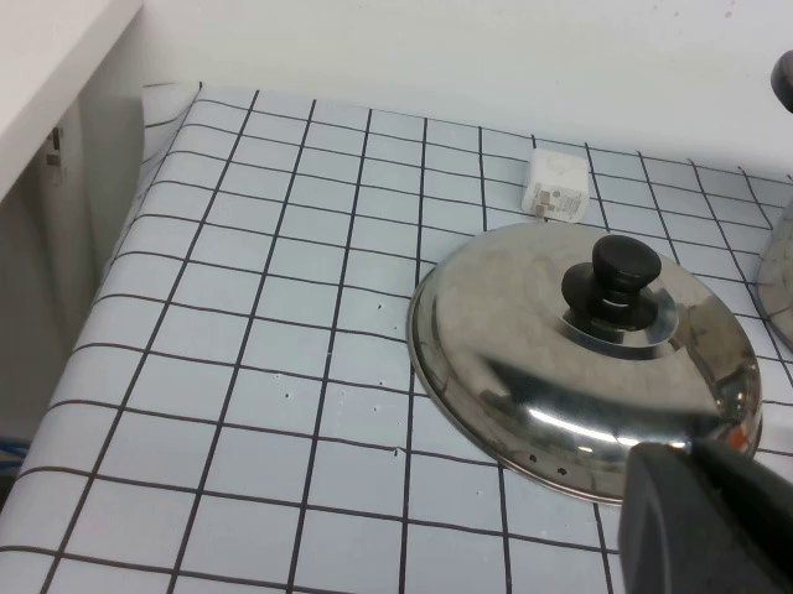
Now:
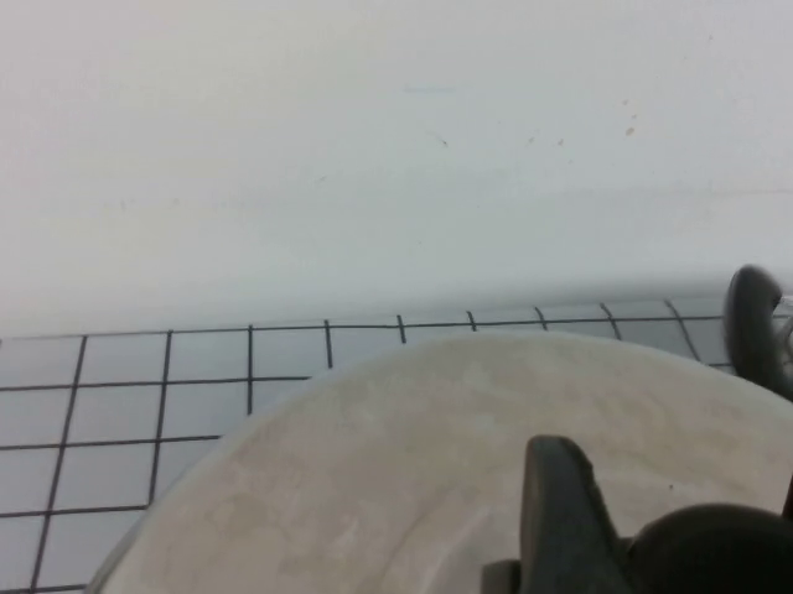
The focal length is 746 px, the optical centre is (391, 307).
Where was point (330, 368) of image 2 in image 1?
[480, 153]
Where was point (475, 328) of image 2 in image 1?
[588, 151]
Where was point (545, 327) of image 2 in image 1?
[642, 160]
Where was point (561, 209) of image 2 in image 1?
[672, 61]
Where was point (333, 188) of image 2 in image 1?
[512, 10]
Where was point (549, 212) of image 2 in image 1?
[662, 61]
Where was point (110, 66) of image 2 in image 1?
out of view
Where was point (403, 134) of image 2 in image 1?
out of view
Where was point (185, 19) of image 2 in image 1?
out of view
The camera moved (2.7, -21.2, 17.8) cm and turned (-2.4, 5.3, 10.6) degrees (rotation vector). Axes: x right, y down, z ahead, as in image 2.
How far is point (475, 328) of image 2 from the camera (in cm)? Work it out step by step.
Match in image 1: (588, 151)
Lens distortion: small
Without the rotation = (588, 151) rotated by (2.4, -5.3, -10.6) degrees = (483, 94)
Disparity in y = 94 - 328 = -234 px
Pixels from centre = 94 - 307 = -213 px
Depth = (focal length · move down - pixels from centre · move ahead) / disparity = (746 · (-21.2) - (-213) · 17.8) / (-234) = (-15815.2 - (-3791.4)) / (-234) = -12023.8 / (-234) = 51.4 cm
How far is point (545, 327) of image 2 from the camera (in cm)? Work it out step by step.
Match in image 1: (642, 160)
Lens distortion: small
Without the rotation = (642, 160) rotated by (2.4, -5.3, -10.6) degrees = (536, 95)
Disparity in y = 95 - 327 = -232 px
Pixels from centre = 95 - 307 = -212 px
Depth = (focal length · move down - pixels from centre · move ahead) / disparity = (746 · (-21.2) - (-212) · 17.8) / (-232) = (-15815.2 - (-3773.6)) / (-232) = -12041.6 / (-232) = 51.9 cm
